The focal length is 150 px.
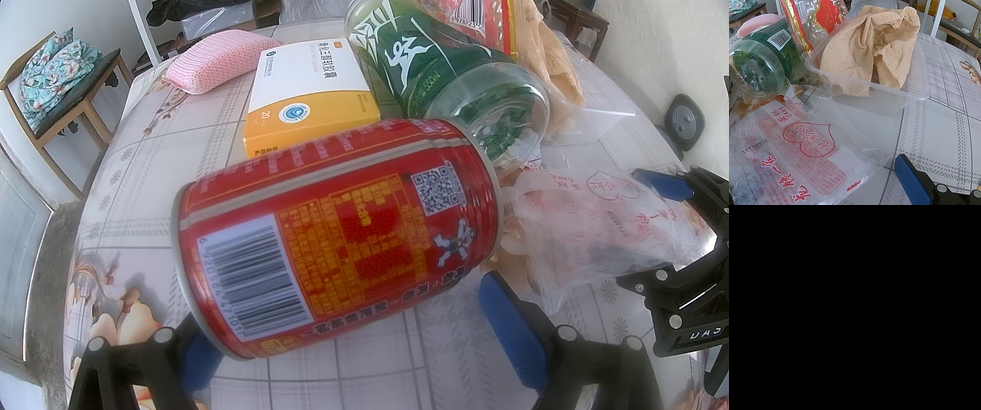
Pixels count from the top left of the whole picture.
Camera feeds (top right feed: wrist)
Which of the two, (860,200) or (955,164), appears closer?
(860,200)

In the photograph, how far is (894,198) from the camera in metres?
0.096

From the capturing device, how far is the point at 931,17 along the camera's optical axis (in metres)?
1.158

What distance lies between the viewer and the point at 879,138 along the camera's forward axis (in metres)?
0.131

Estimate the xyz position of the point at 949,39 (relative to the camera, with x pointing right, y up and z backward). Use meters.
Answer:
(0.949, 0.637, -1.165)

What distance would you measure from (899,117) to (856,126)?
0.048 meters

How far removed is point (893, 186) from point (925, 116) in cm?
8.8

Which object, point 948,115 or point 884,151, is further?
point 948,115

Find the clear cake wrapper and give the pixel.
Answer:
(795,162)

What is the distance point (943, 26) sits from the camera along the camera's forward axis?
0.793 m

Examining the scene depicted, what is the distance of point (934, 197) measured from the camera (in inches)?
2.39

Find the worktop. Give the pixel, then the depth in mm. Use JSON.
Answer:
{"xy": [944, 106], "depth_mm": 171}

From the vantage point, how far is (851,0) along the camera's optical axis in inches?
39.51

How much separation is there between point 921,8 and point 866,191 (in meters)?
1.932

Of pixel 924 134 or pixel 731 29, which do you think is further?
pixel 731 29

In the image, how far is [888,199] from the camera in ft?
0.311

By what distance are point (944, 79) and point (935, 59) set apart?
0.059m

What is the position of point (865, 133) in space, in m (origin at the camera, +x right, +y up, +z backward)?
(0.009, -0.027, -0.131)

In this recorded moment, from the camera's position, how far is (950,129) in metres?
0.149
